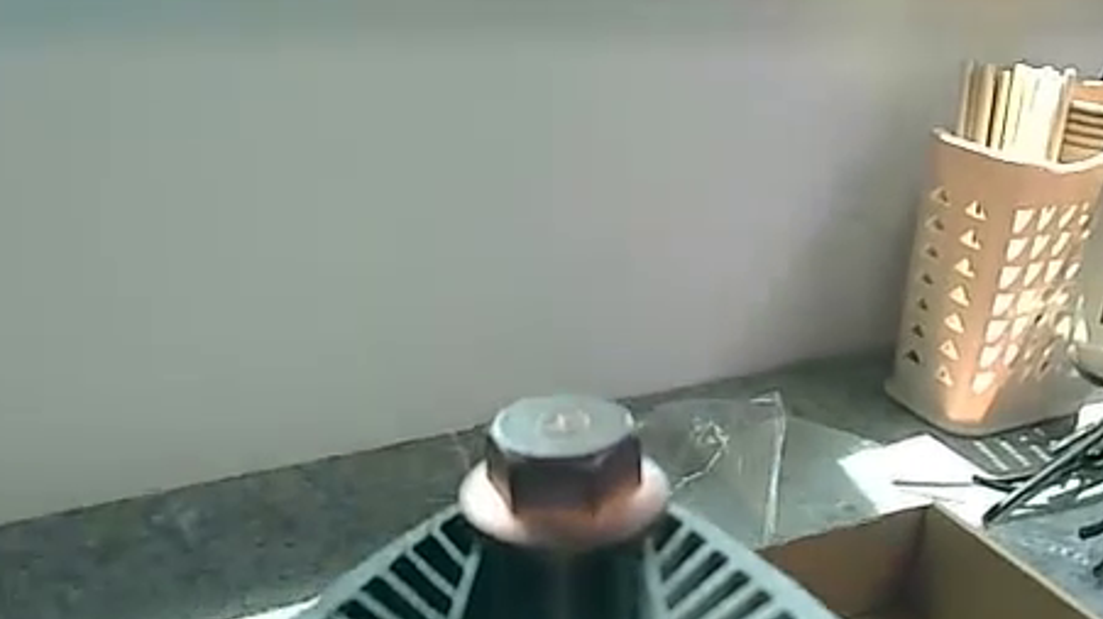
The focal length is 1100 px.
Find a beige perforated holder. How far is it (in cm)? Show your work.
Position in the image: (1001, 223)
Edge pixels: (981, 434), (1018, 160)
Size in pixels = sqrt((1018 - 981)^2 + (434 - 160)^2) = 276 px
Physical size: about 15.9 cm
Depth = focal length * physical size / size in pixels = 1100 * 15.9 / 276 = 63.4 cm
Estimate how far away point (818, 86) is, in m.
0.63
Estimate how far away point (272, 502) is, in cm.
50.4
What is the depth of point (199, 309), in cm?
48.5
